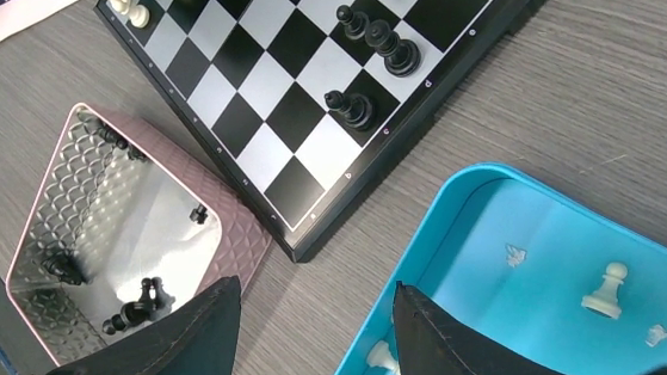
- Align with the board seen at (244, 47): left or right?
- left
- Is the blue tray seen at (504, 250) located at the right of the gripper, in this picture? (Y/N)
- Y
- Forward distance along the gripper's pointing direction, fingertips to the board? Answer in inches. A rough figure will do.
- 8 inches
